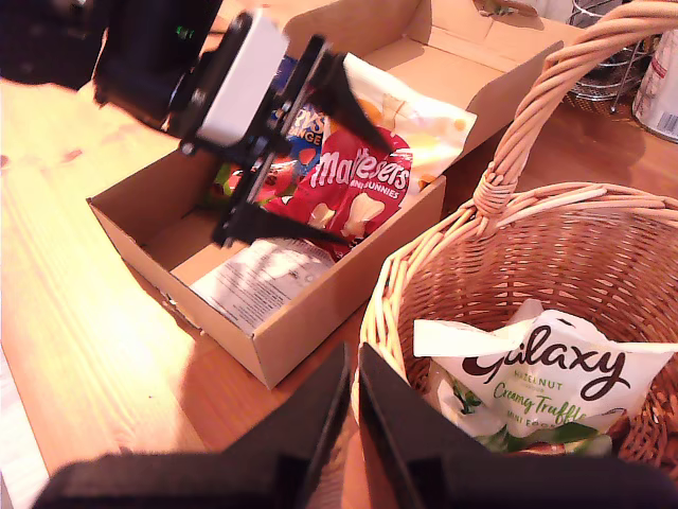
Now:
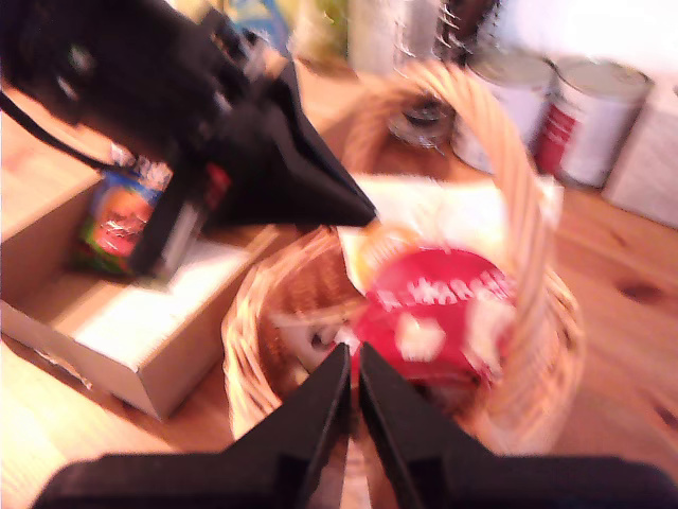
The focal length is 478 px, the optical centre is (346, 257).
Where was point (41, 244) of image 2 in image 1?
[174, 182]
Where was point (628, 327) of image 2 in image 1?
out of view
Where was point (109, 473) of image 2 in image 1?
on the gripper
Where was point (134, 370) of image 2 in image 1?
[248, 334]
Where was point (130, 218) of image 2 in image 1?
hidden
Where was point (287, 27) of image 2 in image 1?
out of view
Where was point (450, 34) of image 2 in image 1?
out of view
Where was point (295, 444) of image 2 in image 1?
on the gripper
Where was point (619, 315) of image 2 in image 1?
out of view
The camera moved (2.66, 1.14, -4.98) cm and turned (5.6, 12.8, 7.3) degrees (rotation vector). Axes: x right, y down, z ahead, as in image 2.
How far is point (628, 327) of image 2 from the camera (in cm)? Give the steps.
Match in image 1: out of view, so can't triangulate
Estimated depth ~ 43.1 cm
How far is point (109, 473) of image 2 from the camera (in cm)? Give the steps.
Match in image 1: it moves with the camera, so can't triangulate
Estimated depth ~ 5.5 cm
